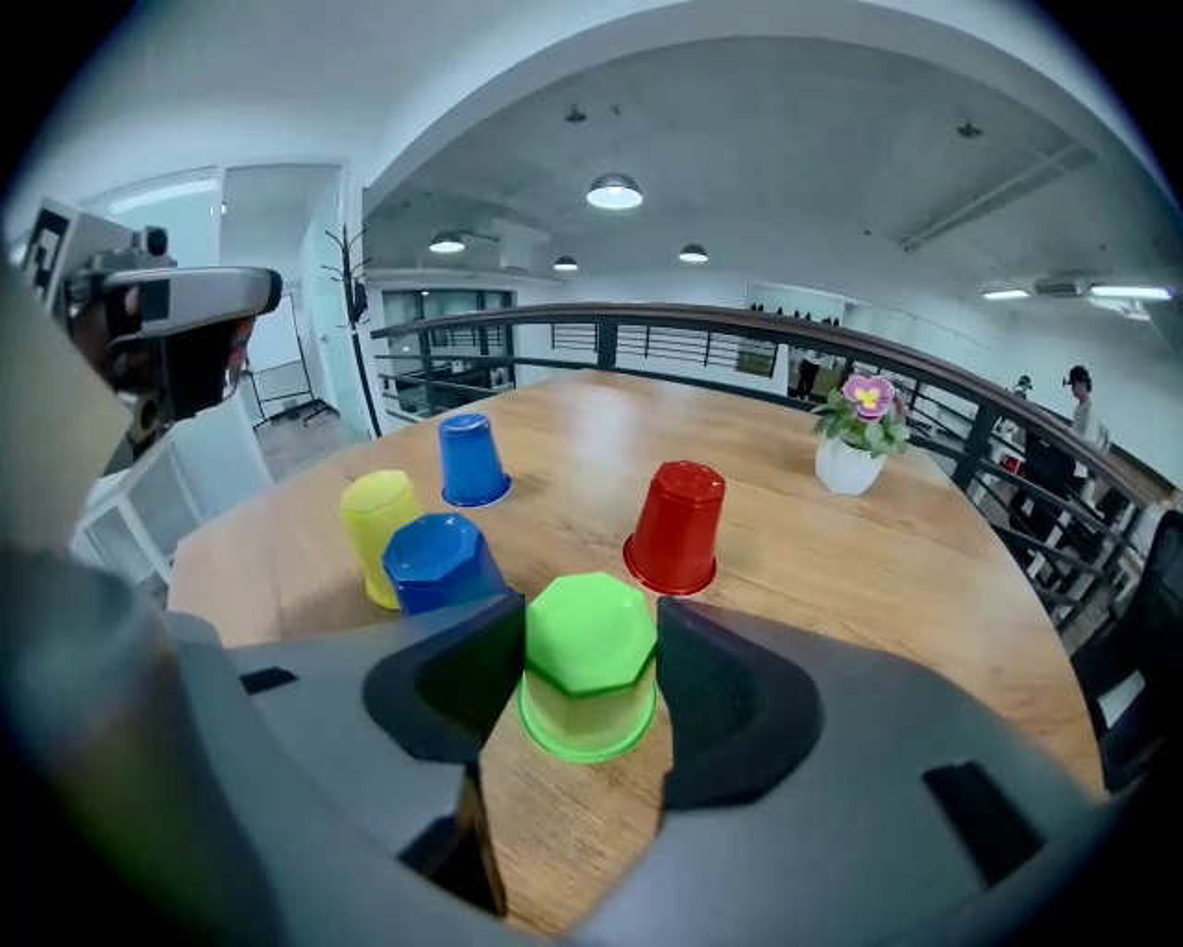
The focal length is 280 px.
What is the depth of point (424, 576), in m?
0.107
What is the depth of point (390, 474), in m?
0.165
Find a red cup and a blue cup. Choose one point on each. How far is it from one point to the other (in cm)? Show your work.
Red cup: pixel (671, 548), depth ≈ 17.3 cm
Blue cup: pixel (474, 478), depth ≈ 25.6 cm
Offset in the image plane ≈ 16.9 cm
Depth offset = 25.6 - 17.3 = 8.3 cm
Distance = √(offset in the image plane² + depth offset²) = √(16.9² + 8.3²) = 18.8 cm
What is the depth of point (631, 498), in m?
0.286
